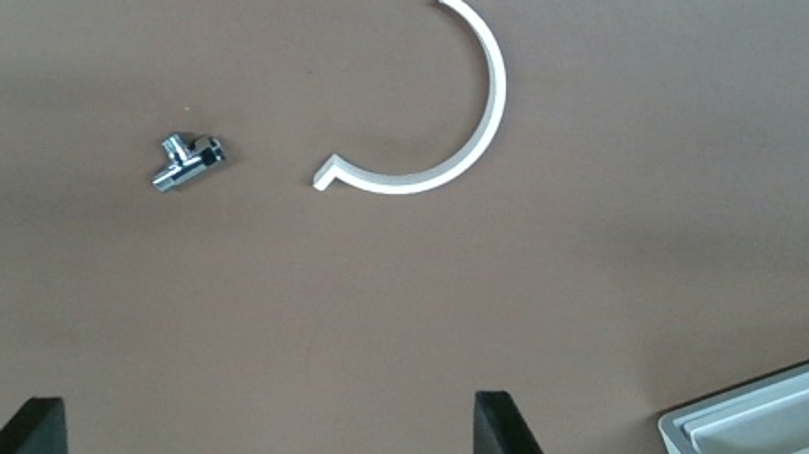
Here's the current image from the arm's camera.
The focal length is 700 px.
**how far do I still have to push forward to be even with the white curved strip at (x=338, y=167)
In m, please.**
0.379

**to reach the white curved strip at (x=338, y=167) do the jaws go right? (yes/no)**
yes

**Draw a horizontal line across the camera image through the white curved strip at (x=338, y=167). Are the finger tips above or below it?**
below

